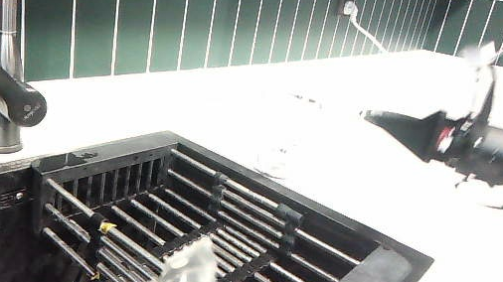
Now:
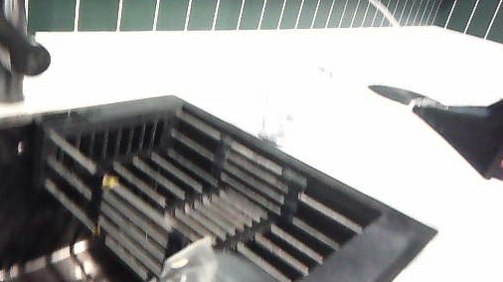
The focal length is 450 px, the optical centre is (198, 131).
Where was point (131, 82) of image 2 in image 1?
[127, 123]
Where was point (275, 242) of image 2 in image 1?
[274, 280]
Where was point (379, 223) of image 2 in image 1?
[376, 255]
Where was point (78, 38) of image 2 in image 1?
[73, 84]
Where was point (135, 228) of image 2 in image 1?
[134, 270]
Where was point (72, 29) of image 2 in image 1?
[67, 76]
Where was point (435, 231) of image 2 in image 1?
[432, 260]
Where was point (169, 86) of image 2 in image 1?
[164, 123]
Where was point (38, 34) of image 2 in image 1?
[34, 82]
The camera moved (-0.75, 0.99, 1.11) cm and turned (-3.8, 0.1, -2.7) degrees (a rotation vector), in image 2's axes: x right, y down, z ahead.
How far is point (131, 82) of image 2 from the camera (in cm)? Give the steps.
Same point in image 1: (127, 123)
Lens distortion: small
Without the rotation = (127, 123) rotated by (3.8, -0.1, 2.7) degrees = (127, 90)
Disparity in y = 90 - 82 = 8 px, too small to triangulate
Depth by eye ~ 69.6 cm
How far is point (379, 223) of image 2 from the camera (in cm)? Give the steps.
Same point in image 1: (376, 255)
Lens distortion: small
Without the rotation = (376, 255) rotated by (3.8, -0.1, 2.7) degrees = (367, 231)
Disparity in x = 367 - 379 = -12 px
Pixels from centre = 367 - 198 = 169 px
Depth = (focal length * move right - pixels from centre * move ahead) / disparity = (450 * (-0.75) - 169 * 1.11) / (-12) = (-337.5 - 187.59) / (-12) = -525.09 / (-12) = 43.8 cm
